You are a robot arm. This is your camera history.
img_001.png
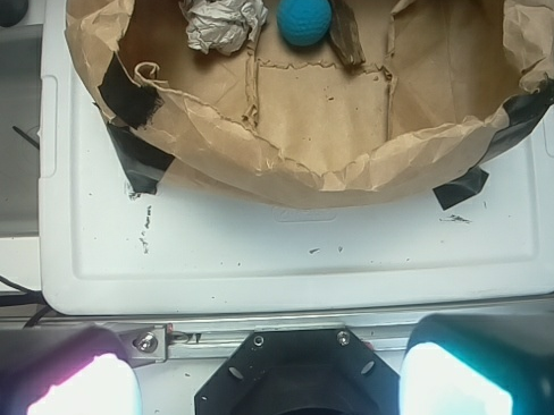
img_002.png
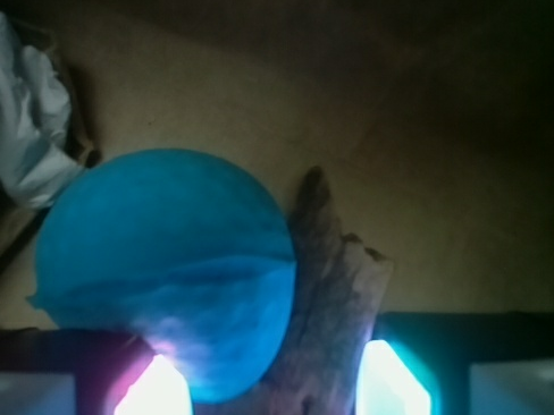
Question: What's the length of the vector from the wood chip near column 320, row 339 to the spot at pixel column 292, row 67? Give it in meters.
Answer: 0.055

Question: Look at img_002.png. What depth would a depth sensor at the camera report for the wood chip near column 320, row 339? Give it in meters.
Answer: 0.074

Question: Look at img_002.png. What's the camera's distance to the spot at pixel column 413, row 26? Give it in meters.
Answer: 0.065

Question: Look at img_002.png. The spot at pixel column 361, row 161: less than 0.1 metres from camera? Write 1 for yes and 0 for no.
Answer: 1

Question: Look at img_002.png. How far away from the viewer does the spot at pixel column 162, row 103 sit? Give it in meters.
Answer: 0.075

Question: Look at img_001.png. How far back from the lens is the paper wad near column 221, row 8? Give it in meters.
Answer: 0.260

